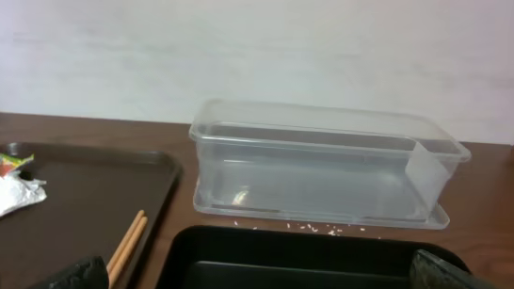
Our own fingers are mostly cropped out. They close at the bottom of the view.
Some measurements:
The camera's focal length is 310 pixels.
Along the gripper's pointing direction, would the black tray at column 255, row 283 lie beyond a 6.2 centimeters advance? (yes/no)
yes
